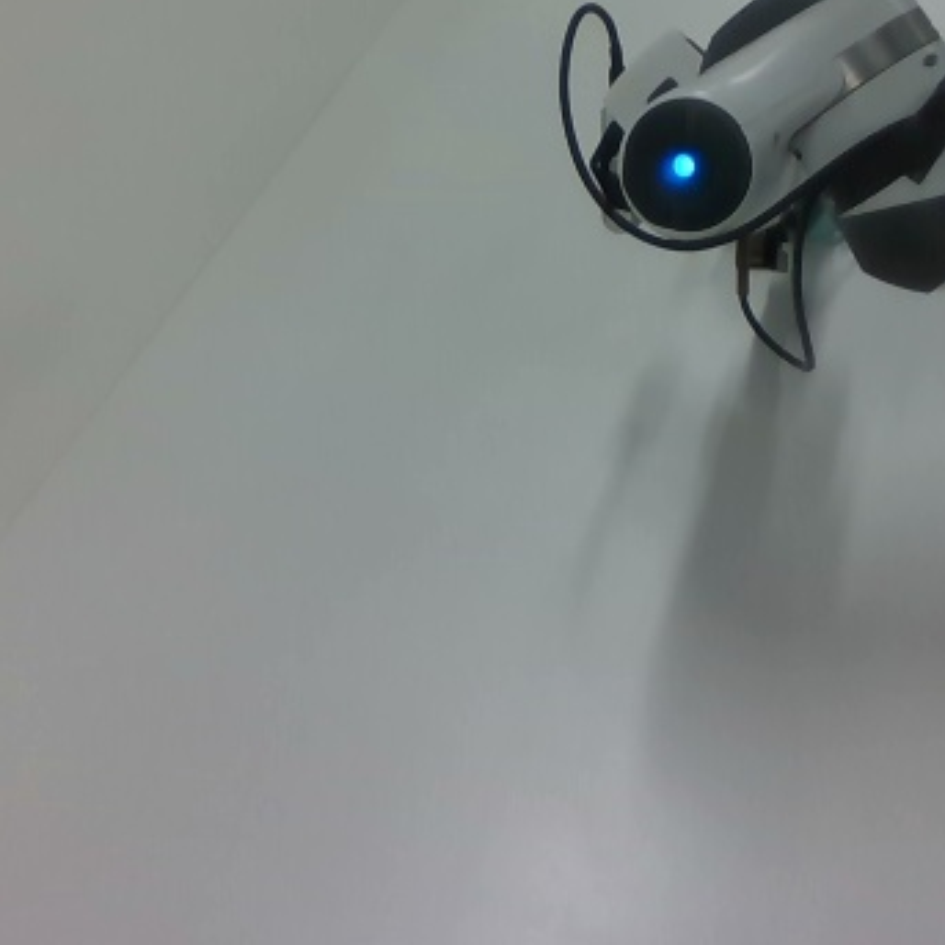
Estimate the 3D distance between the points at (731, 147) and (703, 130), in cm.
1.6
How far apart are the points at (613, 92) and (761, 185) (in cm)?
18.5
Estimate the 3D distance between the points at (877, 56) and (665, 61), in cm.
17.4
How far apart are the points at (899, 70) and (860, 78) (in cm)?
1.9
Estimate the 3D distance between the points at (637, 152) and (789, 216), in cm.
17.1
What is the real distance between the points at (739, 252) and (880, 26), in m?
0.263
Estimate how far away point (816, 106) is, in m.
0.846
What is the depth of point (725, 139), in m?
0.832
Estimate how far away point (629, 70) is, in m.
1.002
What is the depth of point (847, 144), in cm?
85.0
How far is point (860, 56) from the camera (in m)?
0.841
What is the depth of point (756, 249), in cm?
107.9
